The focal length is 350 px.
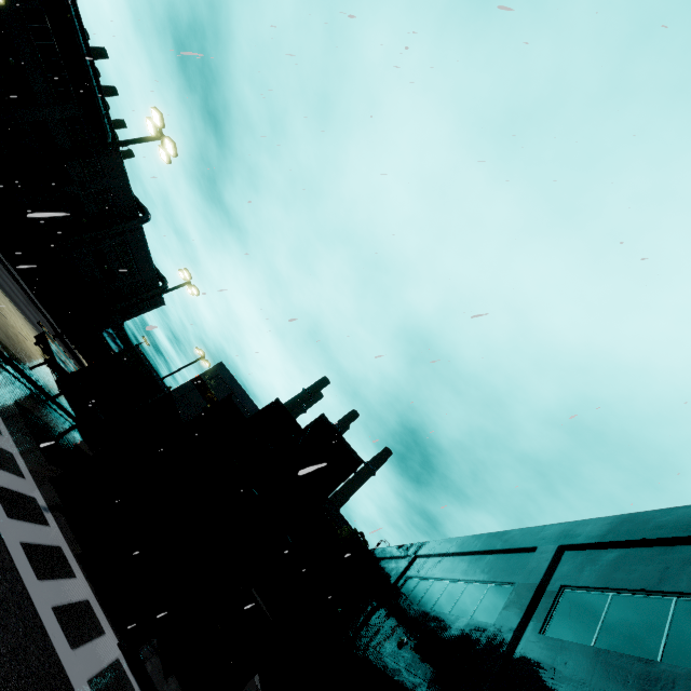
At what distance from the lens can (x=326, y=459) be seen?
16453mm

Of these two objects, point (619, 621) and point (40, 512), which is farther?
point (40, 512)

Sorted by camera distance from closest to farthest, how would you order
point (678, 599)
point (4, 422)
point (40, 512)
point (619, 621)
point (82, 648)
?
point (82, 648)
point (678, 599)
point (619, 621)
point (40, 512)
point (4, 422)

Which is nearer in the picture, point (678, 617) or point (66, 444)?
point (678, 617)

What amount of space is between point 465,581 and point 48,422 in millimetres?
18036

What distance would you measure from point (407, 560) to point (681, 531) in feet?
49.4

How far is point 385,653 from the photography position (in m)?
13.7

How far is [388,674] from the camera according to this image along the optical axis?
40.7 feet

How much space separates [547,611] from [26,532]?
1259 cm

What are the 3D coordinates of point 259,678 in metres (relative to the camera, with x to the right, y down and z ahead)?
(-5.68, 22.05, 22.88)

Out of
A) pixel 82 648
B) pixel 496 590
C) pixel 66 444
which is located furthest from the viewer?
pixel 66 444

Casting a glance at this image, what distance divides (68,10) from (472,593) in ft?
156

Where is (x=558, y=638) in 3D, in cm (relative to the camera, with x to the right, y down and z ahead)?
(511, 702, 827)

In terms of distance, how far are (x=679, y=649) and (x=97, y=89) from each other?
167 ft

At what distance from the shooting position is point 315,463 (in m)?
18.0

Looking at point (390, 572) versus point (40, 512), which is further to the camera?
point (390, 572)

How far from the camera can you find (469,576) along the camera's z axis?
542 inches

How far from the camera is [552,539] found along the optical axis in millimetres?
11234

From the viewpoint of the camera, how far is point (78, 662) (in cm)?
607

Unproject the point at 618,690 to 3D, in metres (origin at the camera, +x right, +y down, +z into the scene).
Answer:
(5.05, 6.39, 6.40)

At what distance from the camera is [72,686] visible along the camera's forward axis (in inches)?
219

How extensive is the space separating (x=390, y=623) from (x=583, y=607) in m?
9.99

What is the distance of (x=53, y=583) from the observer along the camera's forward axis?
22.7 ft
